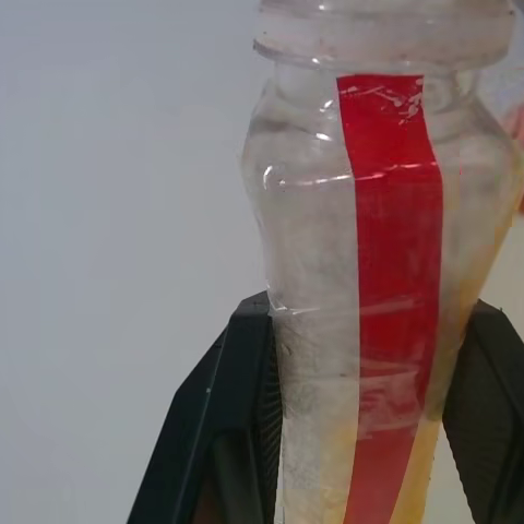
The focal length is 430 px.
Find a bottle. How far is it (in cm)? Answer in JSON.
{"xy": [383, 179], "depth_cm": 6.1}
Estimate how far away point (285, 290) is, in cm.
7.3
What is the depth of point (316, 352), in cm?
7.6
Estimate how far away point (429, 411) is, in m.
0.083
